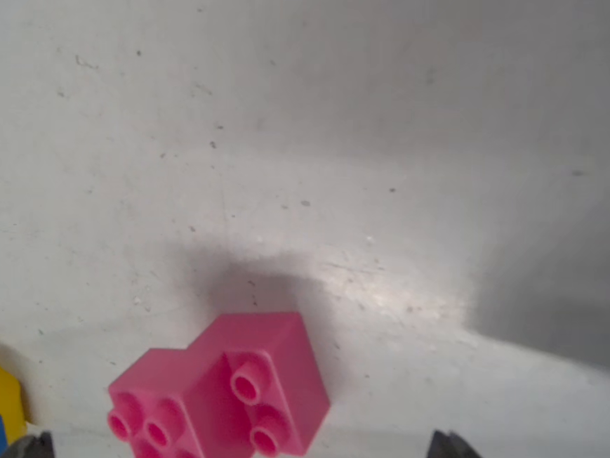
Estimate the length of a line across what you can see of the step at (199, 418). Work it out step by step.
True size ≈ 5.9 cm
Edges: (131, 451), (317, 363)
Apparent size = √((317 - 131)² + (451 - 363)²) = 206 px
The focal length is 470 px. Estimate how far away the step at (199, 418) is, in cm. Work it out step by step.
Distance = focal length · true size / apparent size = 470 · 5.9 / 206 = 13.5 cm
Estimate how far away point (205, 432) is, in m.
0.124
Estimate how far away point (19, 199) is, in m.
0.199
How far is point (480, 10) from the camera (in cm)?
8.9
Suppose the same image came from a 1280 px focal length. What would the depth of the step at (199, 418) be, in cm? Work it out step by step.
Distance = focal length · true size / apparent size = 1280 · 5.9 / 206 = 36.7 cm
